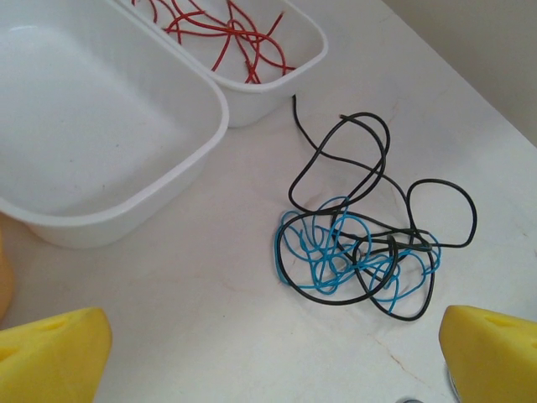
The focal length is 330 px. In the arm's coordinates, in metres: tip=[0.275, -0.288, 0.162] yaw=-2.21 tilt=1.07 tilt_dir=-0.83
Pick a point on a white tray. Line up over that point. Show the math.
White tray: pixel (111, 122)
Going straight down, the gripper lands at: (202, 378)
Offset right in the picture ≈ -0.100 m
Offset up in the picture ≈ 0.190 m
Picture right, in the arm's axes = (cos(yaw), sin(yaw)) = (cos(-2.21), sin(-2.21)) = (-0.597, -0.803)
Picture up, in the arm's axes = (-sin(yaw), cos(yaw)) = (0.803, -0.597)
Move = offset right × picture right + offset up × picture up = -0.100 × (-0.597, -0.803) + 0.190 × (0.803, -0.597) = (0.212, -0.033) m
New position = tip + move = (0.275, -0.288) + (0.212, -0.033) = (0.487, -0.321) m
Length of the move = √(0.212² + (-0.033)²) = 0.215 m
Already lined up (within 0.02 m)? 0.215 ≥ 0.02, so no
